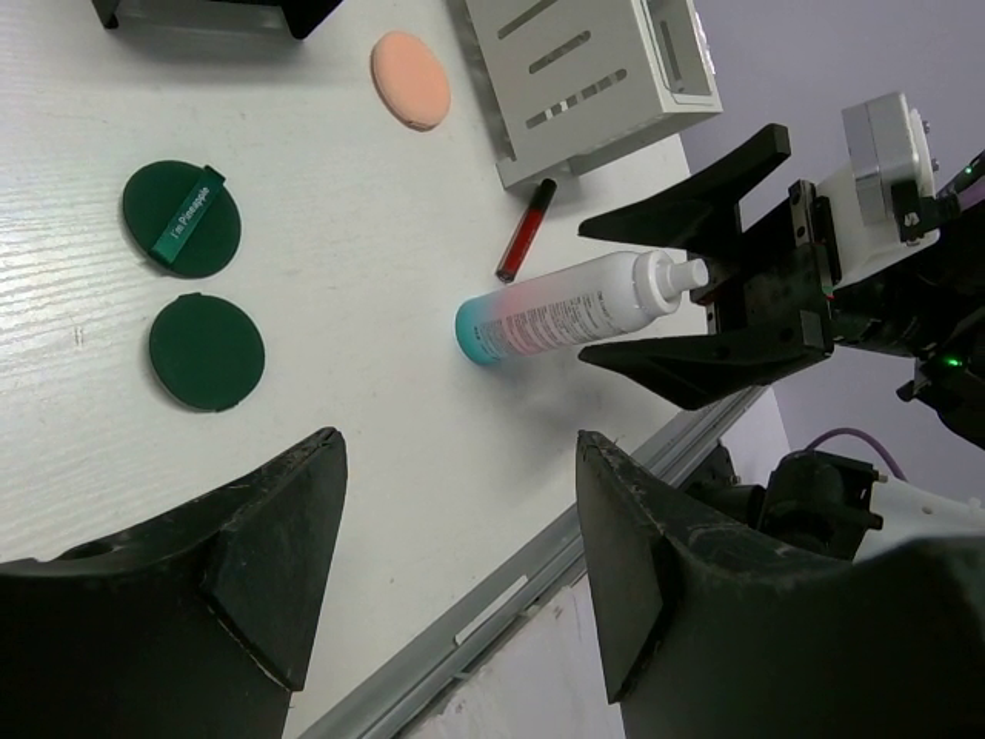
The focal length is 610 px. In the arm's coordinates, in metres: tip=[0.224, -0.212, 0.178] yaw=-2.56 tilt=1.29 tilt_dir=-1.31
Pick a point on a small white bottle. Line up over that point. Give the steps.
Small white bottle: pixel (610, 296)
Going straight down, the gripper lands at: (189, 483)
Offset right in the picture ≈ 0.151 m
Offset up in the picture ≈ 0.097 m
Picture right, in the arm's axes = (cos(yaw), sin(yaw)) = (cos(-2.56), sin(-2.56)) = (-0.836, -0.549)
Picture up, in the arm's axes = (-sin(yaw), cos(yaw)) = (0.549, -0.836)
Move = offset right * picture right + offset up * picture up = 0.151 * (-0.836, -0.549) + 0.097 * (0.549, -0.836) = (-0.073, -0.164) m
Target = tip + move = (0.224, -0.212) + (-0.073, -0.164) = (0.151, -0.376) m
Length of the move = sqrt((-0.073)^2 + (-0.164)^2) = 0.180 m
Lined up before moving (within 0.02 m)? 0.180 >= 0.02, so no
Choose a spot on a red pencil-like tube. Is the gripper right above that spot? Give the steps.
Red pencil-like tube: pixel (542, 199)
Going straight down, the gripper lands at: (189, 483)
Offset right in the picture ≈ 0.225 m
Offset up in the picture ≈ 0.227 m
Picture right, in the arm's axes = (cos(yaw), sin(yaw)) = (cos(-2.56), sin(-2.56)) = (-0.836, -0.549)
Picture up, in the arm's axes = (-sin(yaw), cos(yaw)) = (0.549, -0.836)
Move = offset right * picture right + offset up * picture up = 0.225 * (-0.836, -0.549) + 0.227 * (0.549, -0.836) = (-0.063, -0.313) m
Target = tip + move = (0.224, -0.212) + (-0.063, -0.313) = (0.161, -0.525) m
Length of the move = sqrt((-0.063)^2 + (-0.313)^2) = 0.319 m
Lined up (within 0.02 m)? 0.319 >= 0.02, so no
